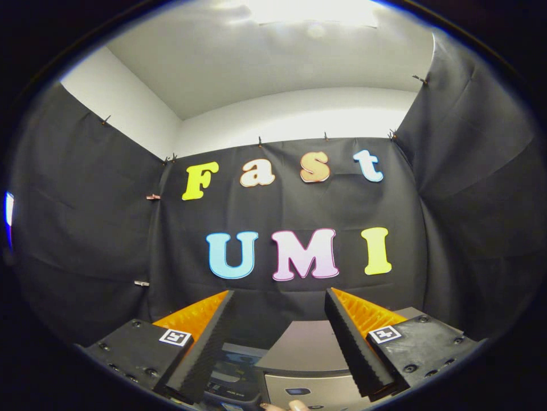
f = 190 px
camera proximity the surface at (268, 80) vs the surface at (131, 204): The surface at (131, 204)
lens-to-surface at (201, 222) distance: 115 centimetres
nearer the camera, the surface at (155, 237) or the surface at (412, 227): The surface at (412, 227)
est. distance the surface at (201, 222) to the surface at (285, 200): 57 centimetres
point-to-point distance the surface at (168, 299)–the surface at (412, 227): 162 centimetres
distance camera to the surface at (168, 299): 94 centimetres
